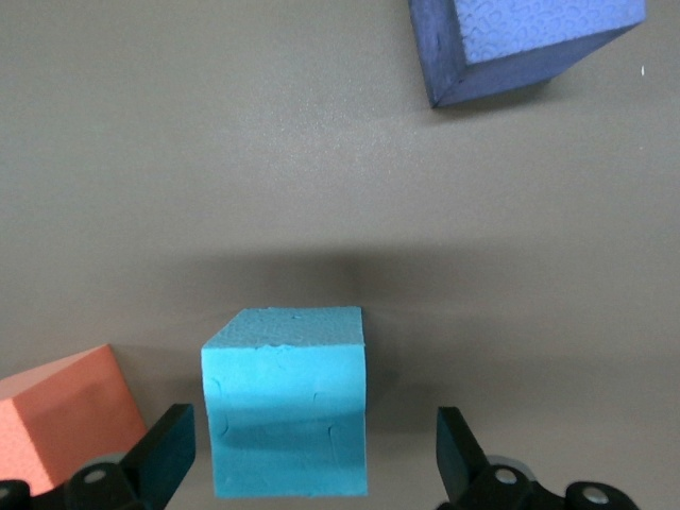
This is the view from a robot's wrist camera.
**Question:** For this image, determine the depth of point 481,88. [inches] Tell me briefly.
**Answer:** Depth: 6.8 inches.

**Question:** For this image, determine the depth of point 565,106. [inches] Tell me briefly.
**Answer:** Depth: 7.6 inches.

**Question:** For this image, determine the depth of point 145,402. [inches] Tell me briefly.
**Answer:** Depth: 8.4 inches.

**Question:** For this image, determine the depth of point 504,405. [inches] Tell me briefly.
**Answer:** Depth: 8.4 inches.

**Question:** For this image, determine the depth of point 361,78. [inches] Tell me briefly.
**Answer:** Depth: 7.5 inches.

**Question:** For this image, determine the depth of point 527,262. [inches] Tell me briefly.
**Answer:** Depth: 8.0 inches.

